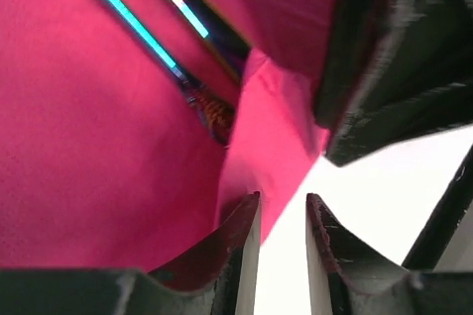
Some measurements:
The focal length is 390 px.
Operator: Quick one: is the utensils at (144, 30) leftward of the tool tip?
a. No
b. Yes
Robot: b.
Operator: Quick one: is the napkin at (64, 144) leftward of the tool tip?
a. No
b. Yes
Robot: b.
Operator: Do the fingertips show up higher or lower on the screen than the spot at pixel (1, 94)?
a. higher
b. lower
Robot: b.
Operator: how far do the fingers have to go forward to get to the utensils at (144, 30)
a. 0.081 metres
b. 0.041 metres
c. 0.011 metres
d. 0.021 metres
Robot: b.
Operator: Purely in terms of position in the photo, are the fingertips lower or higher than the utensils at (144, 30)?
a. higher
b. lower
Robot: b.
